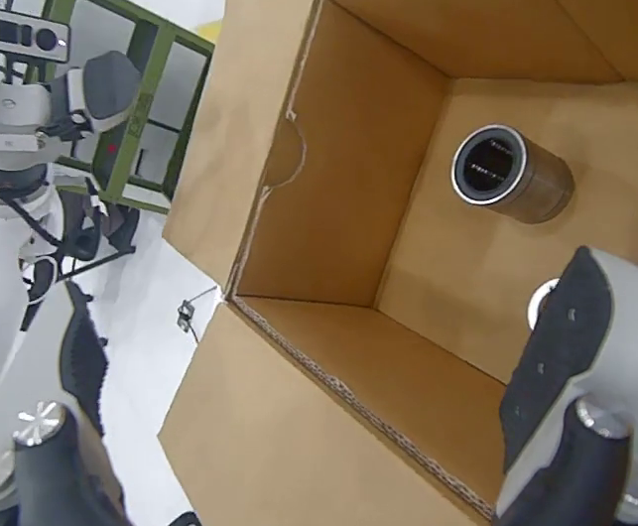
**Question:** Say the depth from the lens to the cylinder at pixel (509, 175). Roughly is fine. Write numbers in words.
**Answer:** twenty-nine centimetres

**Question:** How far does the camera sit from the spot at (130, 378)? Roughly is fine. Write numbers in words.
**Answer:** two hundred forty-two centimetres

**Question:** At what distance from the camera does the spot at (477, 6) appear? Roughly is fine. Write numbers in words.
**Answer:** twenty-seven centimetres

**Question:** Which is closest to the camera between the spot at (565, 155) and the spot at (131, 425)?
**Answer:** the spot at (565, 155)

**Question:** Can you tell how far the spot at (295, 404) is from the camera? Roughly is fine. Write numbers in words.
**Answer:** twenty-seven centimetres

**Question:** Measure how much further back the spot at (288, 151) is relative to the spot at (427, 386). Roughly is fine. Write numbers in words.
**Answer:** five centimetres

